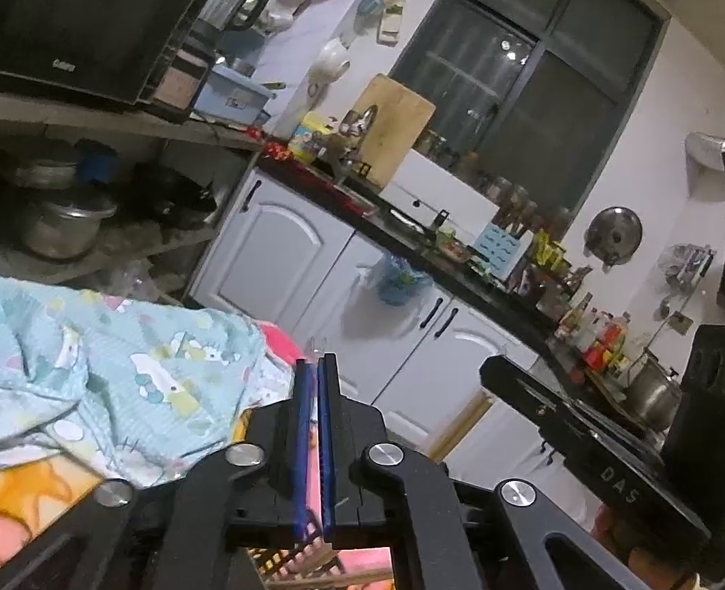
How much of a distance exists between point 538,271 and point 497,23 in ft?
4.242

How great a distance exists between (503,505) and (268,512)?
0.141ft

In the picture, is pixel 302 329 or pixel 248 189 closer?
pixel 248 189

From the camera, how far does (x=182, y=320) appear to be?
0.611 meters

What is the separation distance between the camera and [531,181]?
191.5cm

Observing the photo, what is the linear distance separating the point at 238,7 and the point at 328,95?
1083 mm

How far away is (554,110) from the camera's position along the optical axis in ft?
6.017

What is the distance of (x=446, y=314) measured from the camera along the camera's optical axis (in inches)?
57.49

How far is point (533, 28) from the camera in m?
1.755

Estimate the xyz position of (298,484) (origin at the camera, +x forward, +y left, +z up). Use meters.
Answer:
(0.075, 0.011, -0.037)

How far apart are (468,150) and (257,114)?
109.5cm

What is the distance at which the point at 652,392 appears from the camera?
41.05 inches

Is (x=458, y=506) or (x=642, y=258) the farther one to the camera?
(x=642, y=258)

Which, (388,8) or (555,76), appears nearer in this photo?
(388,8)

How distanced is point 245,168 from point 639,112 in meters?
1.962

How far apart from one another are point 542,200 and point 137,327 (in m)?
1.914

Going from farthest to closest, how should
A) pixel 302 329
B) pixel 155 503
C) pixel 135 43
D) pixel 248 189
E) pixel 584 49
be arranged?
pixel 584 49
pixel 302 329
pixel 248 189
pixel 135 43
pixel 155 503

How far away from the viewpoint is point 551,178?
1893 millimetres

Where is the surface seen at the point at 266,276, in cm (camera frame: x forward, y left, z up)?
(150.6, 35.1, 6.7)

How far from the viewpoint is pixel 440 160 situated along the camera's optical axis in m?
1.895

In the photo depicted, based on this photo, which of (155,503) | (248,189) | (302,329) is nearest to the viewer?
(155,503)

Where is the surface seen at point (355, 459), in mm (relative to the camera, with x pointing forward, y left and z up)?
(83, 1, -34)

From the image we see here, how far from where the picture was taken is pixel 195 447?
0.413 meters
